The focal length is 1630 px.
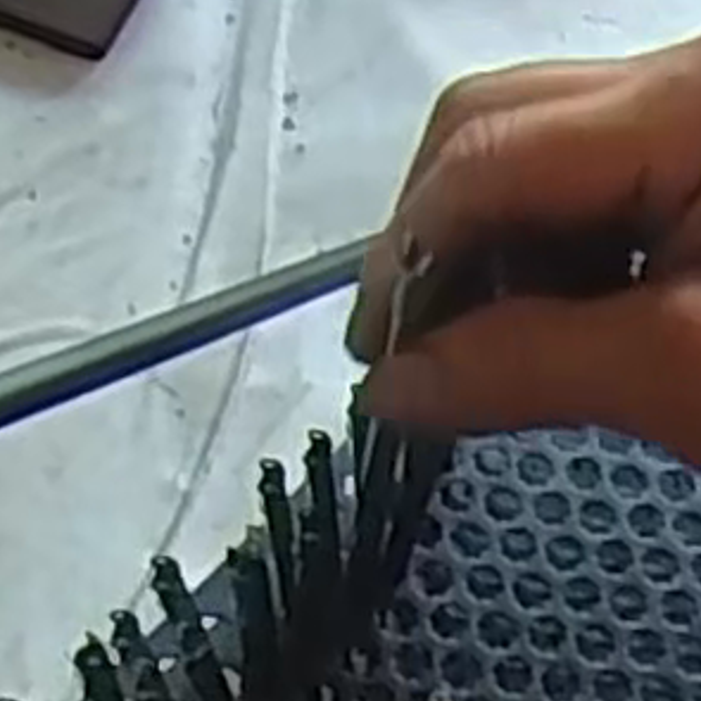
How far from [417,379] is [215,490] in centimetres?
19.5

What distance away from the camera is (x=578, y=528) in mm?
362

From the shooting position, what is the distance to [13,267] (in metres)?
0.49

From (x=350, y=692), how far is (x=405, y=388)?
92 millimetres

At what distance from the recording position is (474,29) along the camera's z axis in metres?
0.54

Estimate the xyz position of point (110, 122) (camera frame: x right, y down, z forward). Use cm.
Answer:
(-7.6, -7.2, 51.7)

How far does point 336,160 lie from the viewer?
0.51 meters

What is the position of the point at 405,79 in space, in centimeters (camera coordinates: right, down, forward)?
(1.8, -8.8, 52.4)

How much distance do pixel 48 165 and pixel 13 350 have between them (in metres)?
0.06

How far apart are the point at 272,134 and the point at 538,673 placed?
23.0cm

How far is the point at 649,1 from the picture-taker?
1.800 feet

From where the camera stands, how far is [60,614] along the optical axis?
0.44m

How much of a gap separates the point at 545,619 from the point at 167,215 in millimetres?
205

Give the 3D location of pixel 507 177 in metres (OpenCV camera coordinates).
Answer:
(0.025, -0.028, 0.260)

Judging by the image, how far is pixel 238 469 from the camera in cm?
46.2

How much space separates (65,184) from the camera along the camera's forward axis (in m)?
0.51

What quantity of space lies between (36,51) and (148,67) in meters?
0.04

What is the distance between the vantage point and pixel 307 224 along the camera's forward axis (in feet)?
1.65
